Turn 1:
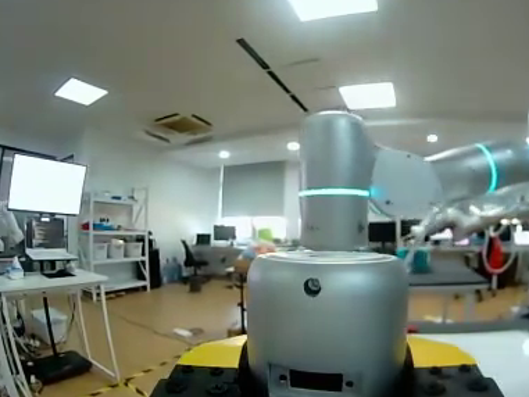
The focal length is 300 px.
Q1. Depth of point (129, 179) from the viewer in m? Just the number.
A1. 4.8

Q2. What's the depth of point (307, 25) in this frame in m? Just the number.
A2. 2.1

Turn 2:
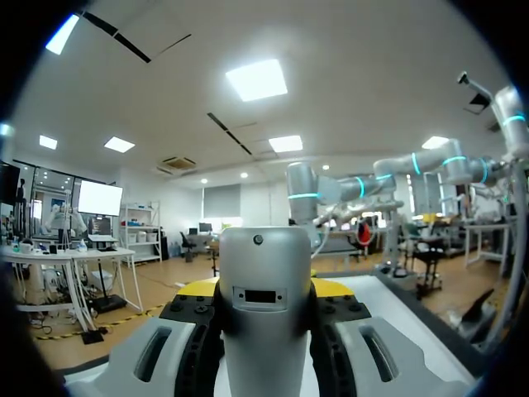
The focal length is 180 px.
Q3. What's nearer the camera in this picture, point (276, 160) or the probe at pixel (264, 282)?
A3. probe at pixel (264, 282)

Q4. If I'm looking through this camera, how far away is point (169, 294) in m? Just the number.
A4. 2.1

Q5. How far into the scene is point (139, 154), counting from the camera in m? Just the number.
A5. 3.1

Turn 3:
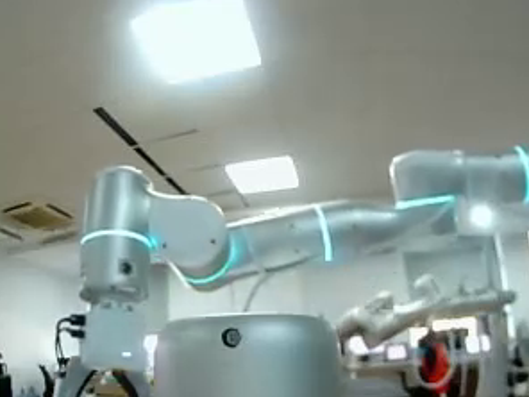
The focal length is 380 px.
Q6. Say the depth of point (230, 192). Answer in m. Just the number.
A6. 4.0

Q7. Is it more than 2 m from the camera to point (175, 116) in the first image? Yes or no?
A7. Yes

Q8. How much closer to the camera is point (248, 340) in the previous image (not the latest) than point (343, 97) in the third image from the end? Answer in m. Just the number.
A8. 3.2

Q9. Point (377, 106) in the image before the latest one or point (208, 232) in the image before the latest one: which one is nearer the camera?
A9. point (377, 106) in the image before the latest one

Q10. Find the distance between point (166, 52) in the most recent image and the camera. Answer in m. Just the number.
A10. 2.0

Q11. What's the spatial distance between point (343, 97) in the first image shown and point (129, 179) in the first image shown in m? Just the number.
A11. 3.7

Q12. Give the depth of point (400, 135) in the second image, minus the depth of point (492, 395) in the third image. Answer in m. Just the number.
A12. 0.9

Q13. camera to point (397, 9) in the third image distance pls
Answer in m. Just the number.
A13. 1.9

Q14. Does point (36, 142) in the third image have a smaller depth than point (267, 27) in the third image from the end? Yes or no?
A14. No

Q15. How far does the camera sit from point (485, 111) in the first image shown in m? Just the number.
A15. 2.9

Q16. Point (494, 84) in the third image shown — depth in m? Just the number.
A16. 2.4

